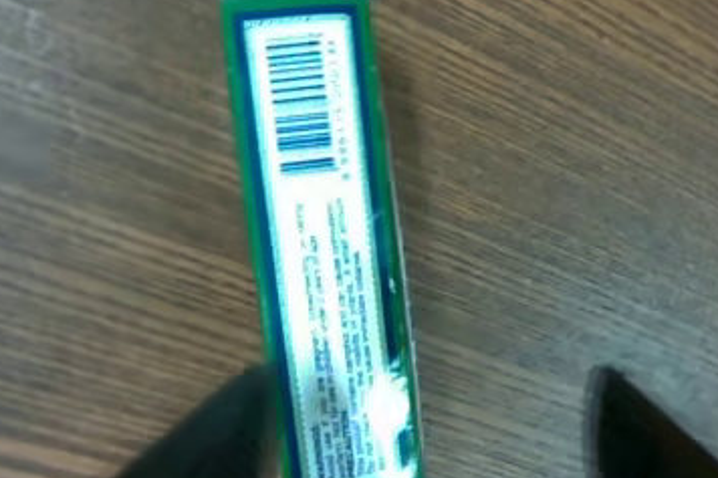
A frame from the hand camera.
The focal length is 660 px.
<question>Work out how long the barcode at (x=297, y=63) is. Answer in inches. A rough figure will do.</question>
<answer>Somewhere around 1 inch.</answer>
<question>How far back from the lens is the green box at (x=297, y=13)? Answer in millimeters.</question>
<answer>Roughly 109 millimeters from the viewpoint.</answer>
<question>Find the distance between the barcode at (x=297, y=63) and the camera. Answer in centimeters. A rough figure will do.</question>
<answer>Somewhere near 11 centimeters.</answer>
